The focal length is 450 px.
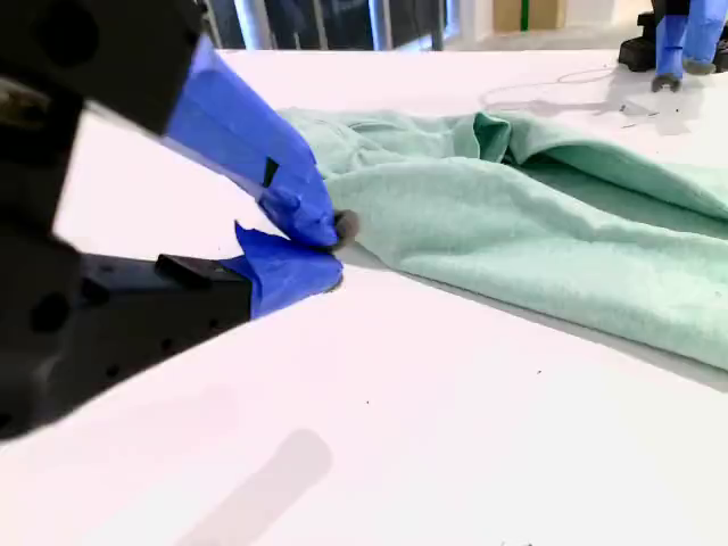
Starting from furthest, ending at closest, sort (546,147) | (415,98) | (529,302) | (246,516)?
(415,98) → (546,147) → (529,302) → (246,516)

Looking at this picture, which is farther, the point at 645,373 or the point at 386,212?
the point at 386,212

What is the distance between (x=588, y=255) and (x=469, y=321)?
0.039 meters

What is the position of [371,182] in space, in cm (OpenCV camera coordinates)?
(0.1, -3.2, 14.9)

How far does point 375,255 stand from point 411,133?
0.089 metres

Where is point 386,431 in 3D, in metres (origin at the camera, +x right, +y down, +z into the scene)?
(0.004, 0.035, 0.102)

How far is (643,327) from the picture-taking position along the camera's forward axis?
11.0 centimetres

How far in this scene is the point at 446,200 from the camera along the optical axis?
143mm

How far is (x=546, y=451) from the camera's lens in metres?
0.094

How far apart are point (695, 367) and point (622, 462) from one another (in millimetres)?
34

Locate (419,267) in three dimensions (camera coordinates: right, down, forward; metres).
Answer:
(0.016, -0.003, 0.144)

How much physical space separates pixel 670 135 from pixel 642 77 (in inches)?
3.83

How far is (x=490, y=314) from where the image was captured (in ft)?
0.418

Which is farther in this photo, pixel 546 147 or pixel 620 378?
pixel 546 147

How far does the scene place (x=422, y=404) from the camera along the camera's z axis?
107 millimetres

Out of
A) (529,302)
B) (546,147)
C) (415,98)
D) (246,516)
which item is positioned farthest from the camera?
(415,98)

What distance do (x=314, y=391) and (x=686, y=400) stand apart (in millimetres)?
86

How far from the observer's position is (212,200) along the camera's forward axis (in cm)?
20.8

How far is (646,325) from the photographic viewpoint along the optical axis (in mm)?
110

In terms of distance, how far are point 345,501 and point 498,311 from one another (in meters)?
0.067

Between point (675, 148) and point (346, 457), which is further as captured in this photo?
point (675, 148)

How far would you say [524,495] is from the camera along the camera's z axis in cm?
8.7

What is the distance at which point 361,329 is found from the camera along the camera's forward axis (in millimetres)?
129
